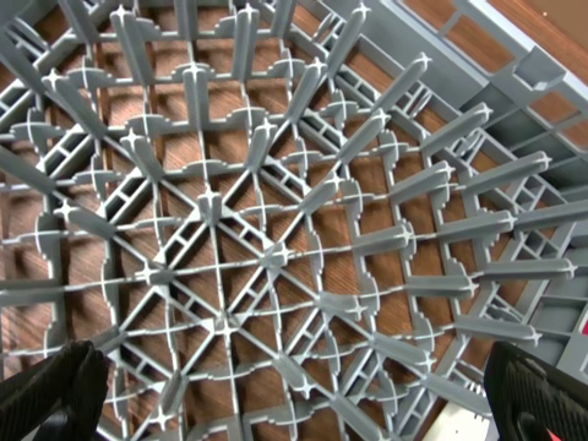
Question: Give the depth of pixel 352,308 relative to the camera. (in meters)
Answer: 0.283

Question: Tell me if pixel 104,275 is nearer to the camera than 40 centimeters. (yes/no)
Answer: yes

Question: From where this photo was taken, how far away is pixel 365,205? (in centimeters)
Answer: 33.0

